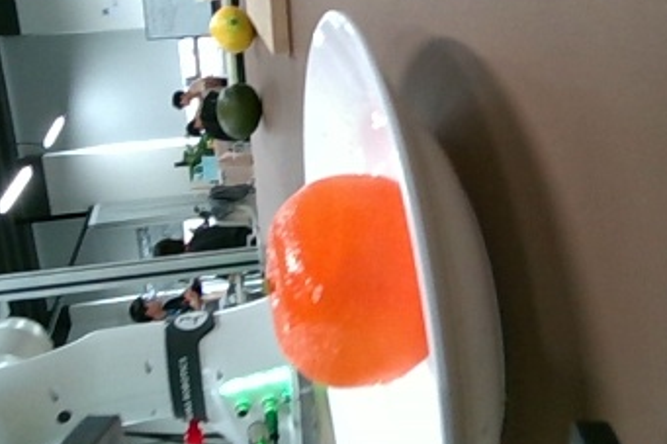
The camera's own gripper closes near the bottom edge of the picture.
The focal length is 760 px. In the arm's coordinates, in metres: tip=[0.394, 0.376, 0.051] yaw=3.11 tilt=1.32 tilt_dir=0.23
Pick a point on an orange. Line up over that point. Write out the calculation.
Orange: at (345, 282)
Where the gripper would land: (445, 419)
Offset right in the picture ≈ -0.080 m
Offset up in the picture ≈ -0.009 m (as if seen from straight overhead; perspective puts the point's pixel above the landing spot)
Picture right, in the arm's axes = (cos(yaw), sin(yaw)) = (cos(3.11), sin(3.11)) = (-1.000, 0.032)
Picture up, in the arm's axes = (-sin(yaw), cos(yaw)) = (-0.032, -1.000)
Move = offset right × picture right + offset up × picture up = -0.080 × (-1.000, 0.032) + (-0.009) × (-0.032, -1.000) = (0.080, 0.006) m
Target = tip + move = (0.394, 0.376) + (0.080, 0.006) = (0.474, 0.382) m
Distance to move = √(0.080² + 0.006²) = 0.080 m
Already lined up (within 0.02 m)? 0.080 ≥ 0.02, so no
